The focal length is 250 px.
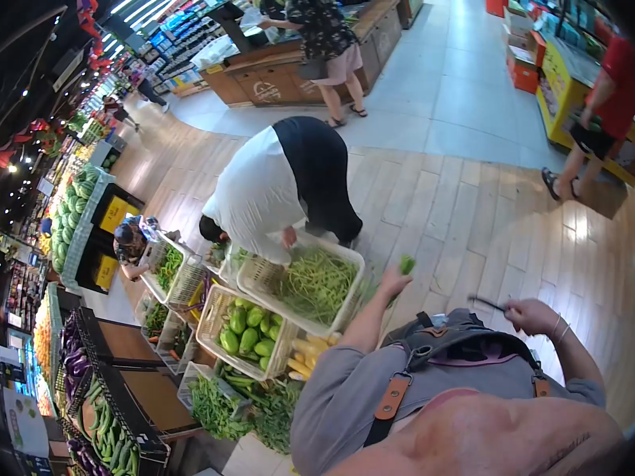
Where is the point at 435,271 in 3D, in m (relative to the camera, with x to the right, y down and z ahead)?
(0.734, 0.205, 1.389)

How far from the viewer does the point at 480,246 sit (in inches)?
53.14

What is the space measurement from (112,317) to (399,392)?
3.598m

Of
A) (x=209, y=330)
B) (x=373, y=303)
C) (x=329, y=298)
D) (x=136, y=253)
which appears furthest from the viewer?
(x=136, y=253)

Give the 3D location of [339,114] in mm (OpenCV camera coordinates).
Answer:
(208, -1145, 2056)

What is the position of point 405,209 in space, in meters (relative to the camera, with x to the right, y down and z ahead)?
(0.606, -0.197, 1.596)

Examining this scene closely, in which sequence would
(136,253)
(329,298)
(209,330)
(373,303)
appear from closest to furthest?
(373,303), (329,298), (209,330), (136,253)

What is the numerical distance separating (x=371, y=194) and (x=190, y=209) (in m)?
1.972

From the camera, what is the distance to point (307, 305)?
1.482 m

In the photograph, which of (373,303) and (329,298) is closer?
(373,303)

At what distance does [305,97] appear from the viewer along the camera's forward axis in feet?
7.367

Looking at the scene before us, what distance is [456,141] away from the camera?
5.606ft

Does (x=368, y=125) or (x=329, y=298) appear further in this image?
(x=368, y=125)

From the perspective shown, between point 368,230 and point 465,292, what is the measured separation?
76.1cm

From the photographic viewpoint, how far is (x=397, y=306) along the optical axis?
1.404 meters

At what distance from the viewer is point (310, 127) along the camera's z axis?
0.861 metres

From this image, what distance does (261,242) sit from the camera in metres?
1.110

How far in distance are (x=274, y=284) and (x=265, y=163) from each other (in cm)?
100.0

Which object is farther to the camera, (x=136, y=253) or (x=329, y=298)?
(x=136, y=253)

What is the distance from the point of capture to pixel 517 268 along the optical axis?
119.6 centimetres

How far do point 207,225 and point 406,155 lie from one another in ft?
5.242

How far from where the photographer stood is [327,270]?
1.346 meters

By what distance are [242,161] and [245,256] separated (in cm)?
73.0
